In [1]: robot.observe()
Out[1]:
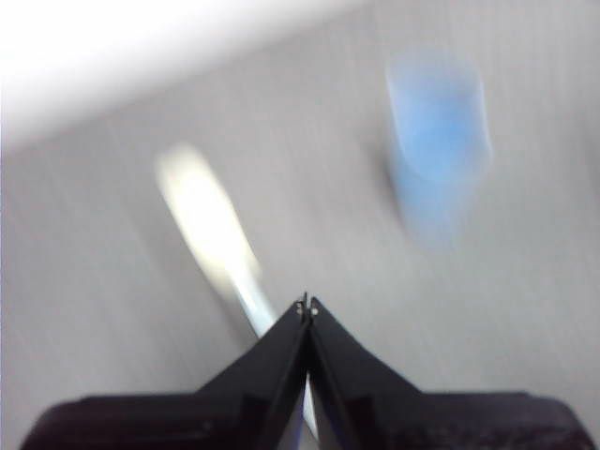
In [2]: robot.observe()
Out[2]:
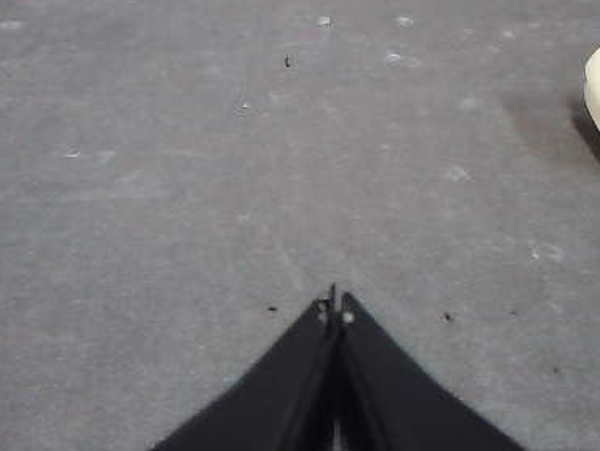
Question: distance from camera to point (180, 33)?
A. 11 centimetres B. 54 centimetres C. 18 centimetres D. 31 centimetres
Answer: B. 54 centimetres

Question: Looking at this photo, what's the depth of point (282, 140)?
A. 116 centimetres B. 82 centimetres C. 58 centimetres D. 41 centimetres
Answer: D. 41 centimetres

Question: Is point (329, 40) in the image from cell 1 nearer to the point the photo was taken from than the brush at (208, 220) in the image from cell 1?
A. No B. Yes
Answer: A. No

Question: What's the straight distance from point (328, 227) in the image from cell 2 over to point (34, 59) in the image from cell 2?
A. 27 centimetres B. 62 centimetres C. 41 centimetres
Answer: A. 27 centimetres

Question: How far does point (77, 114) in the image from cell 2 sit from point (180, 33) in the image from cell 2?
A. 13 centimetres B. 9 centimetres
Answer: A. 13 centimetres

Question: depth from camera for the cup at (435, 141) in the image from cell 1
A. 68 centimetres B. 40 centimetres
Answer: B. 40 centimetres

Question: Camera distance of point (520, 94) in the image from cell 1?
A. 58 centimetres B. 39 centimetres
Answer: A. 58 centimetres

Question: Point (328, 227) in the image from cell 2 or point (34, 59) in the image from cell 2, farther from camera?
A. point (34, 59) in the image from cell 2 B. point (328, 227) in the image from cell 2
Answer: A. point (34, 59) in the image from cell 2

